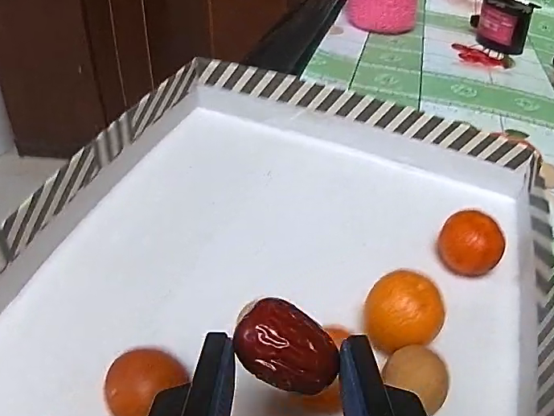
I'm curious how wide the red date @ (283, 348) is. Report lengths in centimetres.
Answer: approx. 1.9 cm
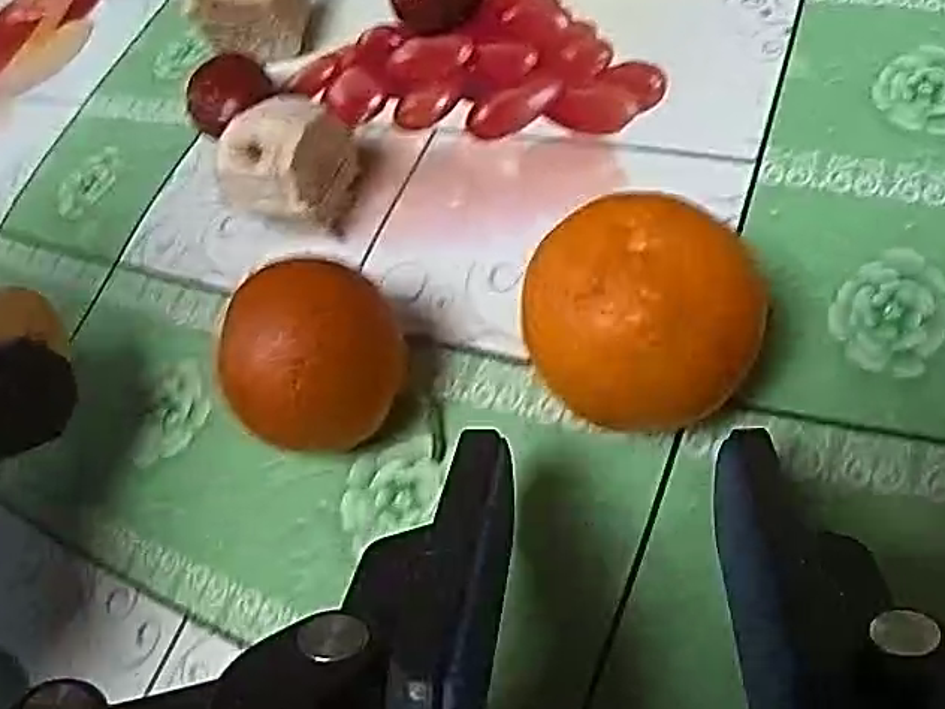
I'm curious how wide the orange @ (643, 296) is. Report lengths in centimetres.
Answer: approx. 3.3 cm
